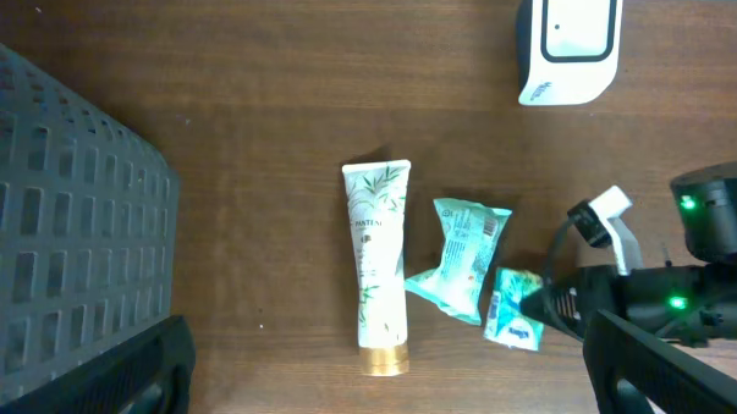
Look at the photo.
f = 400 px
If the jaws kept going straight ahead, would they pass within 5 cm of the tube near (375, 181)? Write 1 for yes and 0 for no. 0
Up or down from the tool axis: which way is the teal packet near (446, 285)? down
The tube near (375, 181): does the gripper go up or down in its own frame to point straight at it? down
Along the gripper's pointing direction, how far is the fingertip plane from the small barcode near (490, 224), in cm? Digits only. 27.5
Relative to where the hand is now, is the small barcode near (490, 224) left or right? right
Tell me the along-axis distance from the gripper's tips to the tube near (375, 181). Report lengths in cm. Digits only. 30.6
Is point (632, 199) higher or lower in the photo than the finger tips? higher
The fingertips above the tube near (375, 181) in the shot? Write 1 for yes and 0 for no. 0
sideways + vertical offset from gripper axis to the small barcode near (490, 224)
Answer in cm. 9.8 right, then 13.0 down
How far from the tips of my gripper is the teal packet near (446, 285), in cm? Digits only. 29.6
